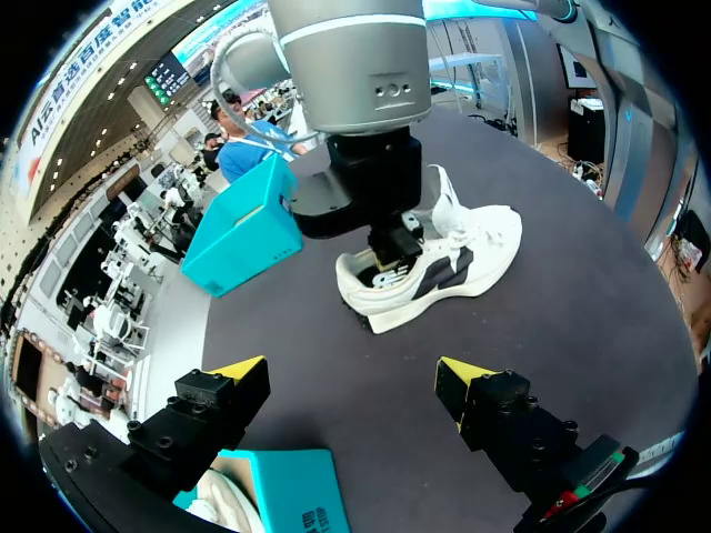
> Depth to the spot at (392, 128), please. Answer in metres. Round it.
0.13 m.
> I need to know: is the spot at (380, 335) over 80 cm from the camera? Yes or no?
No.
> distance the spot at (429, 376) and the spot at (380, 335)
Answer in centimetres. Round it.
10 cm.
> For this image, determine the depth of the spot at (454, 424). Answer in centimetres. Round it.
22 cm.
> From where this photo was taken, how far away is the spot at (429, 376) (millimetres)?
267 mm.
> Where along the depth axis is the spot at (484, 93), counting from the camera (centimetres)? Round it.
196 cm.
